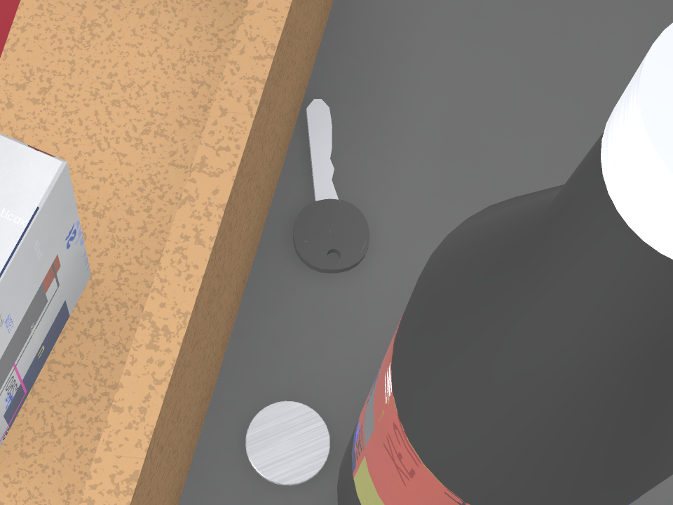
Going straight from the coin @ (x=287, y=442) to the key @ (x=327, y=212) covers 70 mm.
Going straight from the spot at (x=189, y=5) to the spot at (x=216, y=79) covers 27 mm.
Going straight from the spot at (x=218, y=178) to the spot at (x=448, y=290) covers 62 mm.
Going straight from the spot at (x=385, y=183) to the spot at (x=229, y=352) covers 71 mm.
